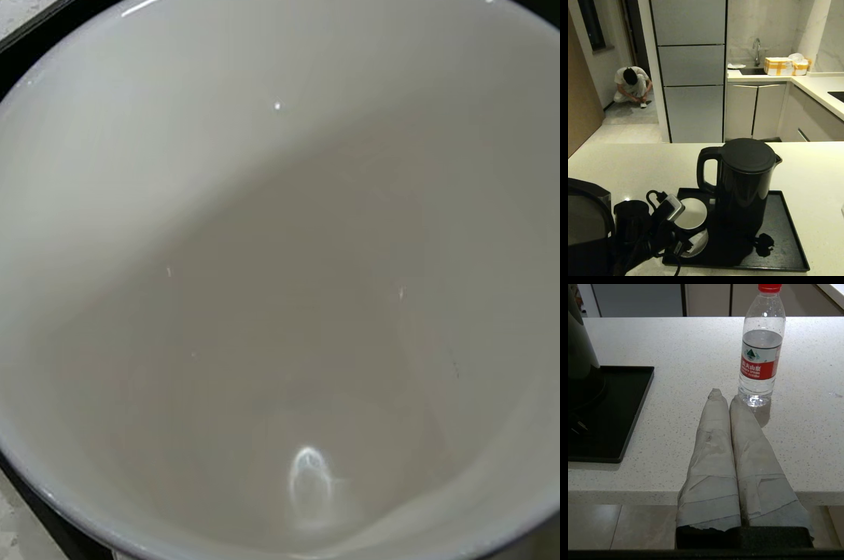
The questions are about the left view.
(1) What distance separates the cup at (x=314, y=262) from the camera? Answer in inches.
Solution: Roughly 5.8 inches.
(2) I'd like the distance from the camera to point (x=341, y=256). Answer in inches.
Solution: Roughly 5.7 inches.
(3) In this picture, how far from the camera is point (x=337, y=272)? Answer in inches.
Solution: Roughly 5.8 inches.
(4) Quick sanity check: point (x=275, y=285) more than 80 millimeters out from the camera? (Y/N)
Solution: Y.
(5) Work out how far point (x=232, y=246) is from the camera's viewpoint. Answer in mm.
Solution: Roughly 147 millimeters.
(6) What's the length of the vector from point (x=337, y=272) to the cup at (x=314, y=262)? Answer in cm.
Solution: Roughly 0.5 centimeters.
